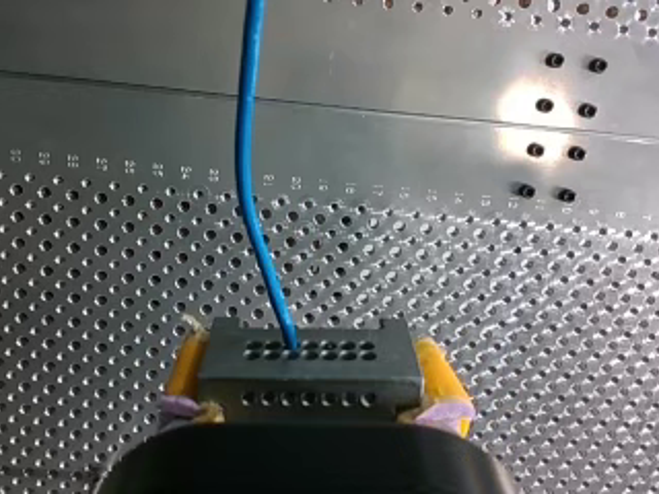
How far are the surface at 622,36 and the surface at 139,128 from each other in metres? 0.337 m
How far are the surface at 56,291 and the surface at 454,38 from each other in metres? 0.341 m
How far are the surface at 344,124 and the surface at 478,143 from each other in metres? 0.096 m
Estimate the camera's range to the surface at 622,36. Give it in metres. 0.433 m
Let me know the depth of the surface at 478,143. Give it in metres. 0.448 m
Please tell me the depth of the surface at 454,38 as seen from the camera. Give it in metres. 0.428 m
